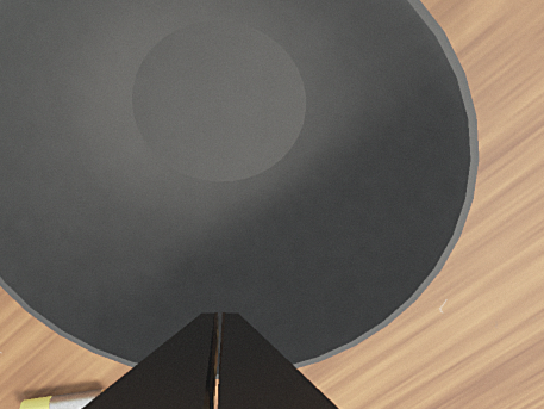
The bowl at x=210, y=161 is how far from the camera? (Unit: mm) Approximately 339 millimeters.
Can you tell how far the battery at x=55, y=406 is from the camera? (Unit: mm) Approximately 414 millimeters.
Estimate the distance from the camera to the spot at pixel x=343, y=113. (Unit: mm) Approximately 321 millimeters.
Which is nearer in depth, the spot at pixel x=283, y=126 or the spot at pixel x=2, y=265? The spot at pixel x=2, y=265.
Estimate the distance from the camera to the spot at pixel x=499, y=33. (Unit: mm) Approximately 314 millimeters.
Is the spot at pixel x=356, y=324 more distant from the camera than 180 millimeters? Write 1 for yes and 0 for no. 1
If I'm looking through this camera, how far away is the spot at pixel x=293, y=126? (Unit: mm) Approximately 331 millimeters.
